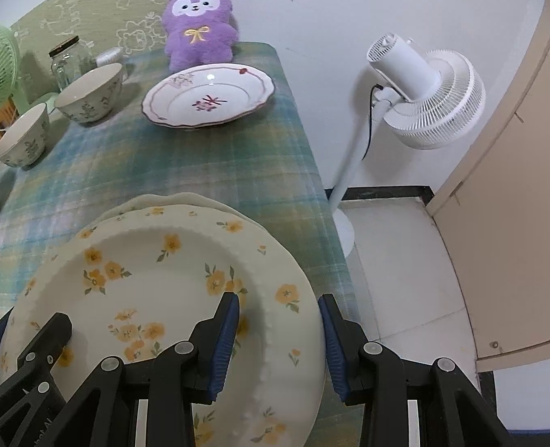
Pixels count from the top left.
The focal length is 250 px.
Say which is more distant from the camera: the surface at (434, 239) or the surface at (200, 229). surface at (434, 239)
Compare the depth of the surface at (175, 277) and the surface at (304, 304). Which is farther? surface at (175, 277)
How far is the surface at (305, 166) beyond the surface at (116, 272) as seen from the camera in cm? Number only. 11.6
Camera distance of the surface at (89, 371) in cm? Number only. 11.0
